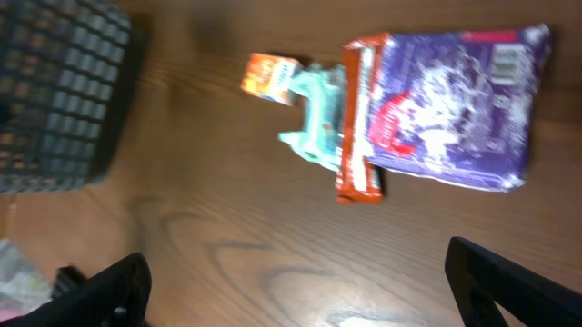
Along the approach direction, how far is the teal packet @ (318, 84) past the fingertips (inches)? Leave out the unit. 9.9
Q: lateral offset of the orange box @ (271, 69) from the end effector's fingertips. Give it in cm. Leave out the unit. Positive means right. -2.3
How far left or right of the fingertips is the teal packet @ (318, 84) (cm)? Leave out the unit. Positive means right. 3.1
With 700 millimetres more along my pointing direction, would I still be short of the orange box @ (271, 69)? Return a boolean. False
